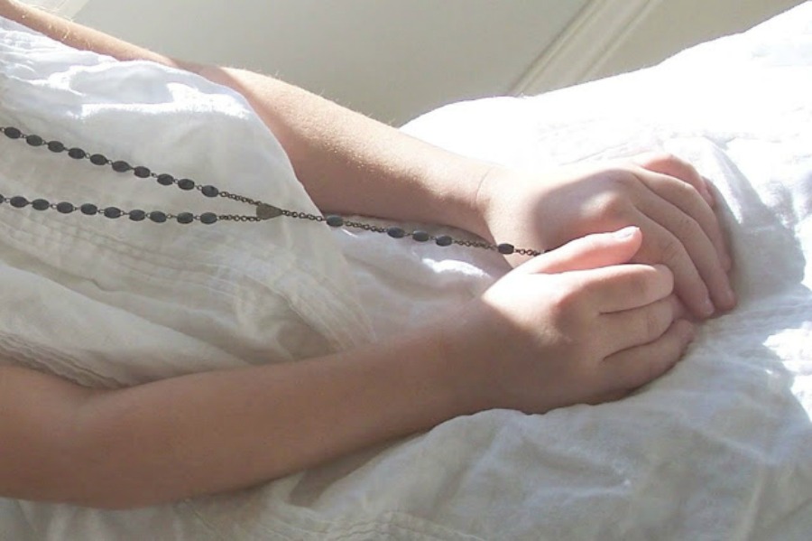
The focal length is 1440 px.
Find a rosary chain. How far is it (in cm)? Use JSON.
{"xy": [207, 189], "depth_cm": 62.7}
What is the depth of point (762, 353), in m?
0.556
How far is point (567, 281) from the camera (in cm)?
59.3
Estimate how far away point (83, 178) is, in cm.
63.9
